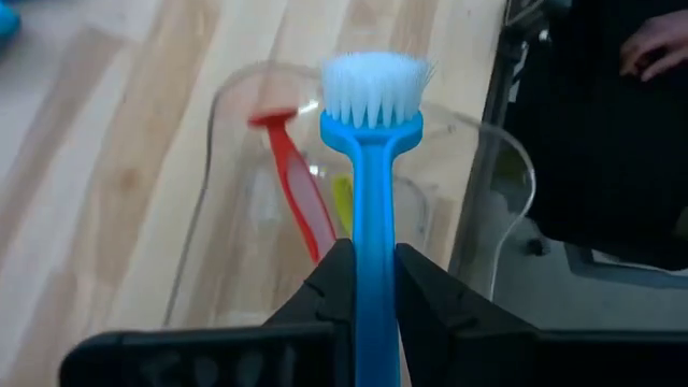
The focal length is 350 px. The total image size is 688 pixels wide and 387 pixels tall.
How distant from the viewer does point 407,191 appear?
0.299 meters

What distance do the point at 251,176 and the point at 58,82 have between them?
0.145 m

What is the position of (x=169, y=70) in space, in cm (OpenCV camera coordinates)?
(-13.3, -9.4, 25.8)

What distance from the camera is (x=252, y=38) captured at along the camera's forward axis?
10.84 inches

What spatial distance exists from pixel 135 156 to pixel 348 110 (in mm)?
195

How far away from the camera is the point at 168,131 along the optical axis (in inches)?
10.04

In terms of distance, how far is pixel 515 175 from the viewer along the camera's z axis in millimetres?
328

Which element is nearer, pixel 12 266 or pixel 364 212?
pixel 364 212

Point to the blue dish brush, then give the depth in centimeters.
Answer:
(369, 161), 11.8 centimeters

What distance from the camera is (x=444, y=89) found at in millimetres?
316

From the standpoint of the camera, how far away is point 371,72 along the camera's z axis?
12.5 cm

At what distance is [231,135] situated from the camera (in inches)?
10.49

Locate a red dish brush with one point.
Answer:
[292,171]

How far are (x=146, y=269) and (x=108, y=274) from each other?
0.025 meters

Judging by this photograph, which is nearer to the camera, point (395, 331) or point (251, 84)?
point (395, 331)

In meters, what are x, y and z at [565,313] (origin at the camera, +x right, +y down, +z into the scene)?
(0.697, 0.374, 1.097)

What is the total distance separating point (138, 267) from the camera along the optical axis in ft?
0.801

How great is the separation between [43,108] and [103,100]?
0.121 ft
